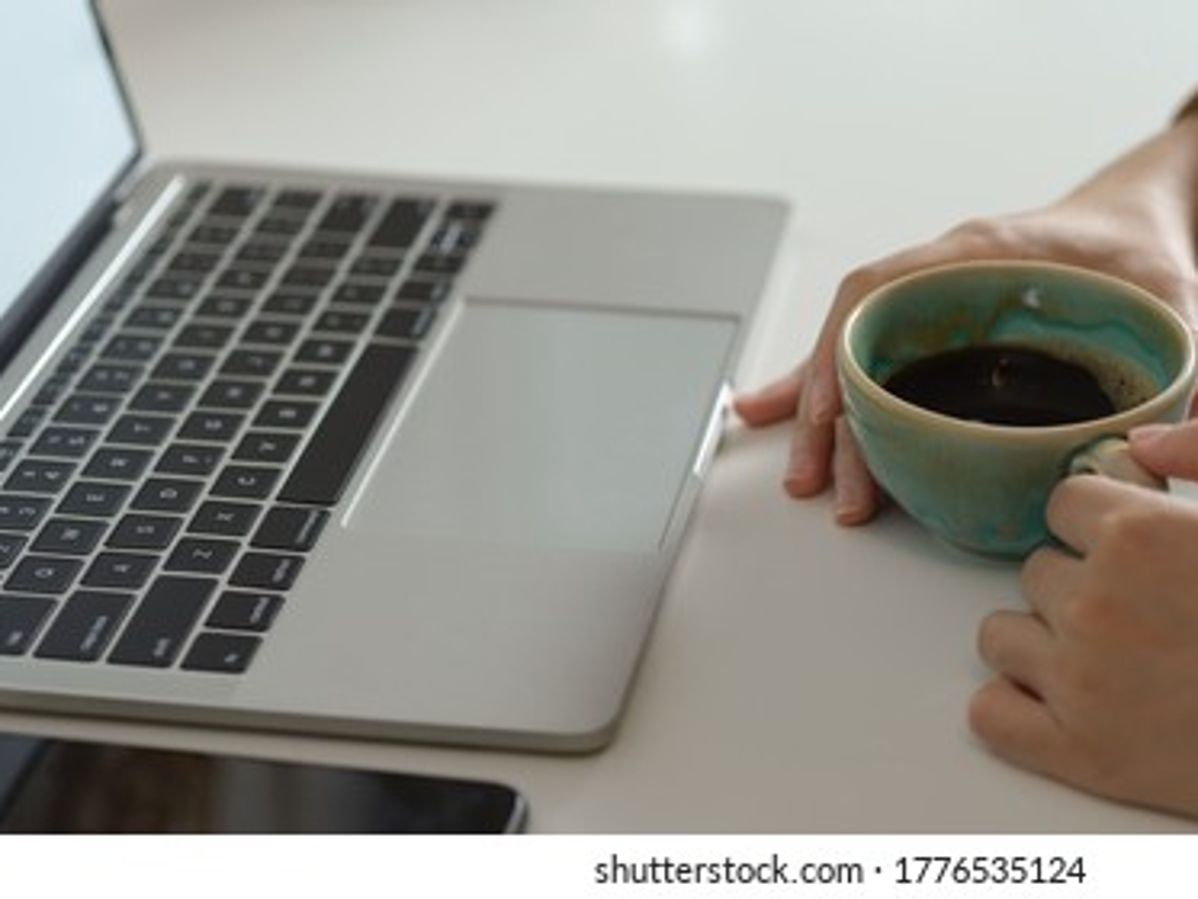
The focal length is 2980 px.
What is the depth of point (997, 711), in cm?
74.2
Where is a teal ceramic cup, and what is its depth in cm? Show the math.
Position in the image: (987, 454)
Opposite edges: (859, 441), (1186, 325)
Apparent span = √((1186 − 859)² + (441 − 325)²) = 347 px
Actual span ≈ 9.2 cm
Distance = focal length × actual span ÷ apparent span = 2980 × 9.2 ÷ 347 = 79.0 cm
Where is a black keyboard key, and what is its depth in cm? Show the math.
Position in the image: (348, 425)
Opposite edges: (300, 502), (396, 348)
Apparent span = √((396 − 300)² + (502 − 348)²) = 181 px
Actual span ≈ 5.2 cm
Distance = focal length × actual span ÷ apparent span = 2980 × 5.2 ÷ 181 = 85.6 cm
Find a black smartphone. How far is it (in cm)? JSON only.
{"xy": [181, 791], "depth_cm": 72.8}
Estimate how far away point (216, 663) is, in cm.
75.9
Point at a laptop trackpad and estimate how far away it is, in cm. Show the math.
Position in the image: (550, 428)
Opposite edges: (354, 496), (724, 374)
Apparent span = √((724 − 354)² + (496 − 374)²) = 390 px
Actual span ≈ 11.1 cm
Distance = focal length × actual span ÷ apparent span = 2980 × 11.1 ÷ 390 = 84.8 cm
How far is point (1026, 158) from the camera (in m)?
1.012
